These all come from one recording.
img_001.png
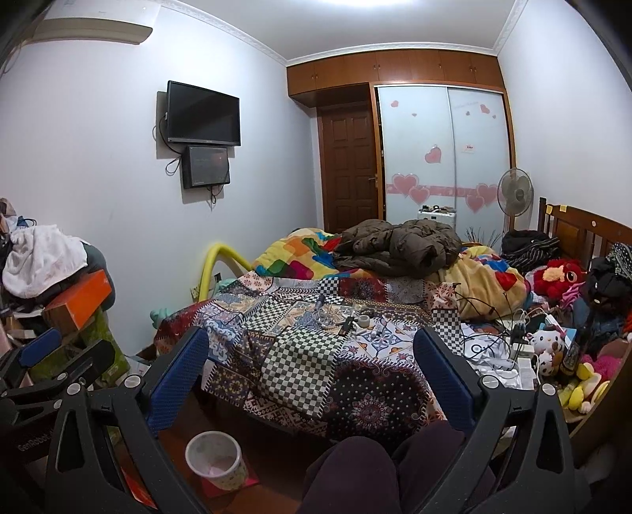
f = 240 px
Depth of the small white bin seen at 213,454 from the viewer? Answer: About 0.63 m.
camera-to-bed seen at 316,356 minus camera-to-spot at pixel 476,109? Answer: About -1.11 m.
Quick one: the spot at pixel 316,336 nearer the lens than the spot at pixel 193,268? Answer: Yes.
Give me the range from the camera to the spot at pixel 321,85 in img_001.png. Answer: About 2.30 m.
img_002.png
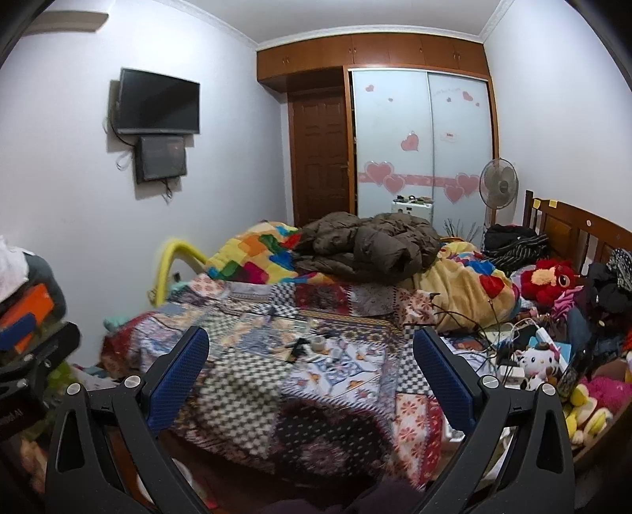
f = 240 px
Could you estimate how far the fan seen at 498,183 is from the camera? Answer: About 1.44 m.
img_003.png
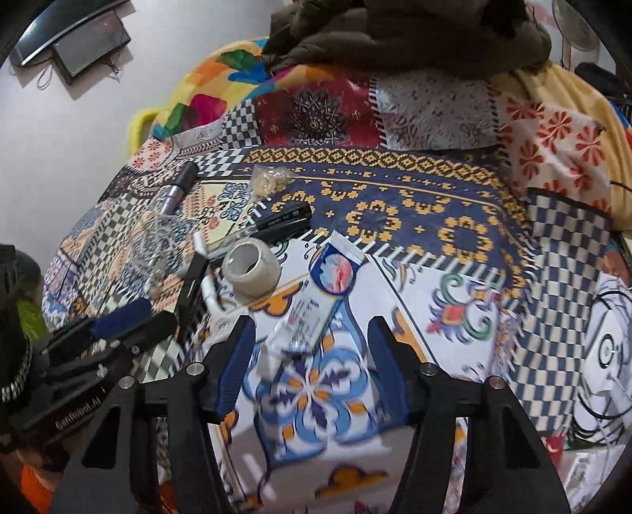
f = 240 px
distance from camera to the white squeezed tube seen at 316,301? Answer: About 0.16 m.
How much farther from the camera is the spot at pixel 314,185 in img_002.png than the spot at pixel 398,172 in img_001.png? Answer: 0.80 m.
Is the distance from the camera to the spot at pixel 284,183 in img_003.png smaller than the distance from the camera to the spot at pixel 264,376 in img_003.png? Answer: No.
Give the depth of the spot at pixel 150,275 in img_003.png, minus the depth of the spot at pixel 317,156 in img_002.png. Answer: -2.74 m.
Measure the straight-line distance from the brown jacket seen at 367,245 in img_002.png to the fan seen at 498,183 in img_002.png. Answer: About 1.61 m.
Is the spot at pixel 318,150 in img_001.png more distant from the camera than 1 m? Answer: Yes.
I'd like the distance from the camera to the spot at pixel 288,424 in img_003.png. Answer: About 0.12 m.
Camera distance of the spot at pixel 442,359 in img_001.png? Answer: About 0.09 m.
